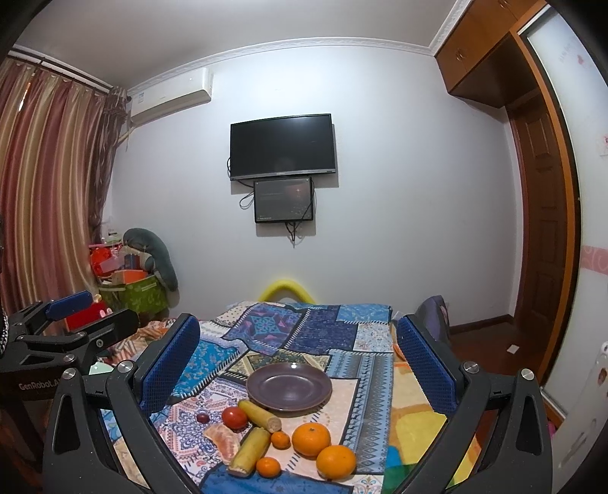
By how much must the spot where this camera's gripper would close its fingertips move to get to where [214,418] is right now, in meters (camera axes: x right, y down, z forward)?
(-0.166, 0.298, 0.236)

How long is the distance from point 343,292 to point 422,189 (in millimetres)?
935

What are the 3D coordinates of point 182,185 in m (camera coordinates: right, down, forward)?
(-0.887, -0.515, 1.630)

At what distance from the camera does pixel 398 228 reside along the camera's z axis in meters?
1.52

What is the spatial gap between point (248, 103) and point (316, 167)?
764 mm

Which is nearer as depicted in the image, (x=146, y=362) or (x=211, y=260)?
(x=146, y=362)

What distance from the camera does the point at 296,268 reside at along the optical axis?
1.62 meters

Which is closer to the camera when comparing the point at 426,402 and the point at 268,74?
the point at 426,402

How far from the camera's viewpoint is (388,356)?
0.58 m

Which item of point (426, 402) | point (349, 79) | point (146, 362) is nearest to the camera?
point (146, 362)

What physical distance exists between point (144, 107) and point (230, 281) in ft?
5.65

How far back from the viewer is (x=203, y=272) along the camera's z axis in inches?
66.59

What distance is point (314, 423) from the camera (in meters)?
0.32

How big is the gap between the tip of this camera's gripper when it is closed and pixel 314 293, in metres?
1.53

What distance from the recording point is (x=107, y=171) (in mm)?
1579

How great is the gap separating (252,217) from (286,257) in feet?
1.20

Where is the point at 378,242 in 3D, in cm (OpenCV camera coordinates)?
(55.6, -6.6, 154.6)

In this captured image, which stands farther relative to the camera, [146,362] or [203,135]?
[203,135]

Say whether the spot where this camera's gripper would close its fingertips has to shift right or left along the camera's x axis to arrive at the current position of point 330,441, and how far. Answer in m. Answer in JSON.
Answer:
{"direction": "right", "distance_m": 0.055}

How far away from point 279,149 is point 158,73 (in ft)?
5.32

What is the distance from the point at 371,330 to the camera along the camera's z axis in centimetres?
71.5

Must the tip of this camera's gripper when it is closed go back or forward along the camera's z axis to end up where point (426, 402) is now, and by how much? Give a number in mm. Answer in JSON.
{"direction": "forward", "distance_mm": 240}

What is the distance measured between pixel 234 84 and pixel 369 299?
77.61 inches

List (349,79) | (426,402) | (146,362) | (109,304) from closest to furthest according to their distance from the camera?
(146,362)
(426,402)
(109,304)
(349,79)

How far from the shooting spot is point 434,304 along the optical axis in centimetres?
137.6

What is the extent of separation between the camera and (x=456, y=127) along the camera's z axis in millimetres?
1370

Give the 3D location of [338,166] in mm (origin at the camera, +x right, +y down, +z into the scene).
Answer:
(284, -582, 1513)
